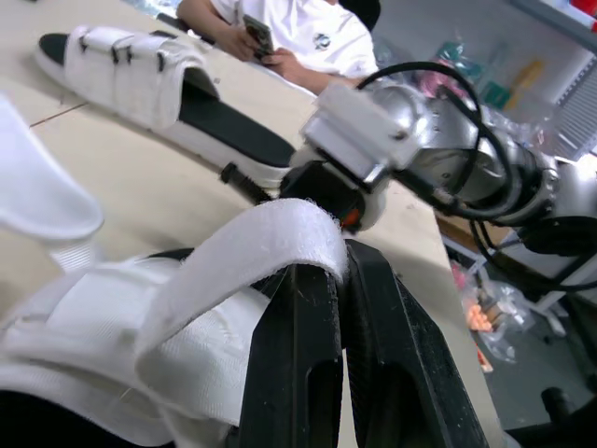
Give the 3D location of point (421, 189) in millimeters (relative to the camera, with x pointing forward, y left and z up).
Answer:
(166, -56, 16)

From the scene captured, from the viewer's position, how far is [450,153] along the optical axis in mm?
239

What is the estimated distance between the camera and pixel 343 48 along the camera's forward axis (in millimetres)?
1096

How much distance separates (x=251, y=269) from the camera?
70mm

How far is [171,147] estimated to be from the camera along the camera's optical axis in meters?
0.329

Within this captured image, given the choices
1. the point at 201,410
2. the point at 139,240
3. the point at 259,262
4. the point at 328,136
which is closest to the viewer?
the point at 259,262

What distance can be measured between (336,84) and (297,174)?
0.052m

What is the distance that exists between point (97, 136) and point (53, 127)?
0.099ft

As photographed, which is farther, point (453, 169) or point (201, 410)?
point (453, 169)

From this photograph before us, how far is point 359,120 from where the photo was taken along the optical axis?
154mm

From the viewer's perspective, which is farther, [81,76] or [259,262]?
[81,76]

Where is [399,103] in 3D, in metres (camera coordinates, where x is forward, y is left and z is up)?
(0.234, -0.065, 0.077)

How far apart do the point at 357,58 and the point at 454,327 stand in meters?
0.988

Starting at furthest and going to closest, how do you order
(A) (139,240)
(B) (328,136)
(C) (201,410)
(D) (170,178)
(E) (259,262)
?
(D) (170,178)
(A) (139,240)
(B) (328,136)
(C) (201,410)
(E) (259,262)

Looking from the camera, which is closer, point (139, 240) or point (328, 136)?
point (328, 136)

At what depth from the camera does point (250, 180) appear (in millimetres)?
217

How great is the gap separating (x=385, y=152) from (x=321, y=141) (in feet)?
0.095

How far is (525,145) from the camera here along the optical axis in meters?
0.293

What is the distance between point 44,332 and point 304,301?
0.274 ft

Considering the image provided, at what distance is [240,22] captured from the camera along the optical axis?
1.059 m

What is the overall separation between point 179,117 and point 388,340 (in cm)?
31.1

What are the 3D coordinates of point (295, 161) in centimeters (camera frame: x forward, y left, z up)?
(20.7, 0.2, 3.5)

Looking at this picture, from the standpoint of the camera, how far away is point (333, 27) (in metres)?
1.092
